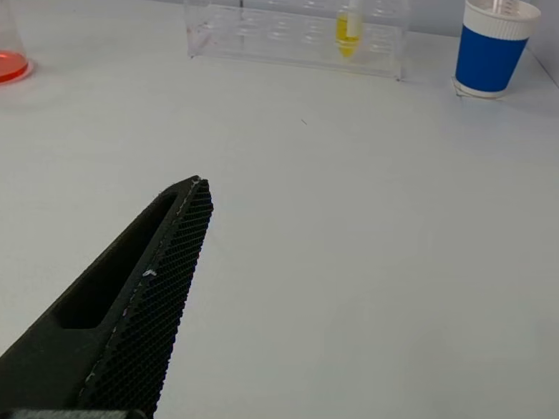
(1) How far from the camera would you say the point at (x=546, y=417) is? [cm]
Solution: 21.2 cm
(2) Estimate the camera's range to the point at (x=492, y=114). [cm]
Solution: 45.6 cm
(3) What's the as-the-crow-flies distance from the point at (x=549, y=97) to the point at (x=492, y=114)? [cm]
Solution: 10.0 cm
